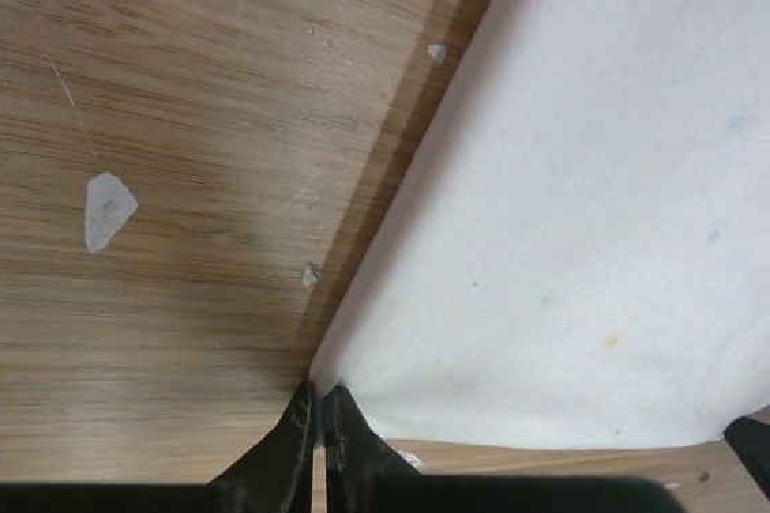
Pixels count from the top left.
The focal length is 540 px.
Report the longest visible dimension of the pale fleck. Approximately 0.013 meters.
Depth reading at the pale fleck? Approximately 0.101 meters.
